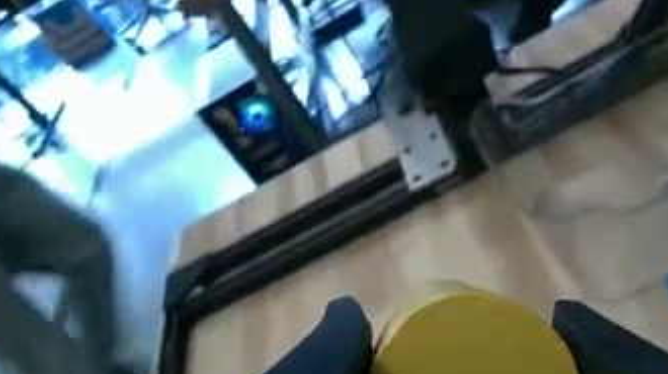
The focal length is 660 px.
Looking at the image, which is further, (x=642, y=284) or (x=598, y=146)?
(x=598, y=146)

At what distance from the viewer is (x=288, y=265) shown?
2.255ft

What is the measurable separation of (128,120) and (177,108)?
46.5cm

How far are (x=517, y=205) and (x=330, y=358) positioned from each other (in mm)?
528

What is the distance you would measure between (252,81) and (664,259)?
6.021ft

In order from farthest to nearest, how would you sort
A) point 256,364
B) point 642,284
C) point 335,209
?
point 335,209, point 256,364, point 642,284

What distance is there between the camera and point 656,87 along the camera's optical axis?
59.5 centimetres

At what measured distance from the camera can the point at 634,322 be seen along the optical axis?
0.435 meters

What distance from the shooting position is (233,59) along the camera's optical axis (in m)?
2.396

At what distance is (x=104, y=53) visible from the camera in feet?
14.413

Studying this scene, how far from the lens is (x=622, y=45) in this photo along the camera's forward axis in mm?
596

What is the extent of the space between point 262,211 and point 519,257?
0.364 m

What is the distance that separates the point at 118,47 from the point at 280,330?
4123 millimetres

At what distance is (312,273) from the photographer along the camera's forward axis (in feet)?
2.193

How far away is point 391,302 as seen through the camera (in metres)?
0.579

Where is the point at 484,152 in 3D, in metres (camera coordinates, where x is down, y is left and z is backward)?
(-0.033, -0.147, -0.627)

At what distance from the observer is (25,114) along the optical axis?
428.4 cm

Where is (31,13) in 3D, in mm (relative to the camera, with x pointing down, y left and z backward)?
(-1041, 1807, -4190)

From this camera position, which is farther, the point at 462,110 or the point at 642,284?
the point at 462,110

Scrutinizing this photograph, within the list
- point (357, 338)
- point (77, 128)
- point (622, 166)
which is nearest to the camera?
point (357, 338)

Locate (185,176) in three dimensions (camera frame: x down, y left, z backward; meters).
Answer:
(-0.042, 0.672, -3.096)

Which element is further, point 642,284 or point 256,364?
point 256,364

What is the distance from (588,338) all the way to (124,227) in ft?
10.242
